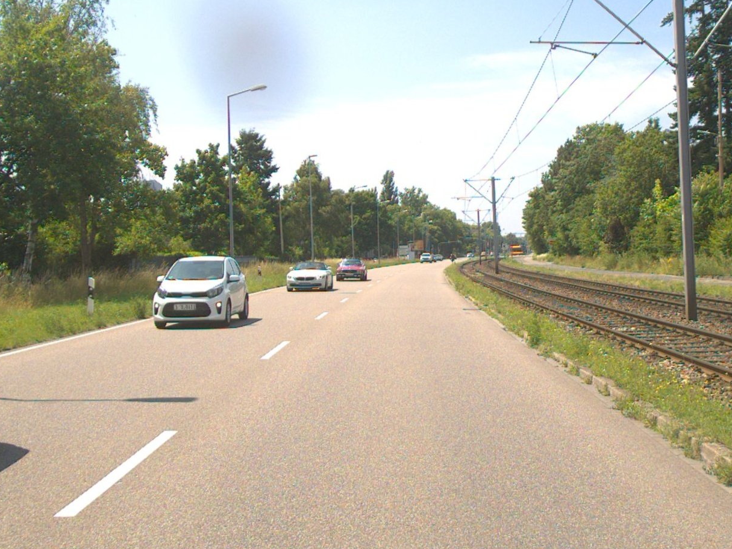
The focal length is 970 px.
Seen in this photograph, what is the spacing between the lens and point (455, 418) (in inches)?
357

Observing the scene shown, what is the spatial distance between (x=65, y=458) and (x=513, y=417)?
154 inches

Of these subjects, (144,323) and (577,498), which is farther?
(144,323)

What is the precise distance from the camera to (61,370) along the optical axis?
42.5 ft

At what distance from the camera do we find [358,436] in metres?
8.22

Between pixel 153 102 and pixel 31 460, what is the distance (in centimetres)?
3564

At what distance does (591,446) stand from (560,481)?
1.26 metres

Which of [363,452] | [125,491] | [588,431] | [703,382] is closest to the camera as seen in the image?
[125,491]

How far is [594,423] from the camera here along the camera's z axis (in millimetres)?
8580

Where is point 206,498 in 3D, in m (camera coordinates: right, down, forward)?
(-1.00, 1.34, 6.23)

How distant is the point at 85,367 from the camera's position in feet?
44.3

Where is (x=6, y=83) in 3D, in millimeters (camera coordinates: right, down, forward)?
(-11480, -5836, 31810)

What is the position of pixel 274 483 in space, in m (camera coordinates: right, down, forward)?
(-0.61, 1.33, 6.59)

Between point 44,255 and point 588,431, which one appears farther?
point 44,255

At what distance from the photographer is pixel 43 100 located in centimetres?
3319

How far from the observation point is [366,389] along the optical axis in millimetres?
11054

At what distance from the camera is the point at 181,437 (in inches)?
322

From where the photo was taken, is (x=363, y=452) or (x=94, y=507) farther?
(x=363, y=452)

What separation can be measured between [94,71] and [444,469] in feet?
119

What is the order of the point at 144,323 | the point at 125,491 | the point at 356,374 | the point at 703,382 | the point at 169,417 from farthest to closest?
the point at 144,323, the point at 356,374, the point at 703,382, the point at 169,417, the point at 125,491

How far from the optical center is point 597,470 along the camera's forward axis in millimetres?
6729

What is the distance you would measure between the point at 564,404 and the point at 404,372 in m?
3.17

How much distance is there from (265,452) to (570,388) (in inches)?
177
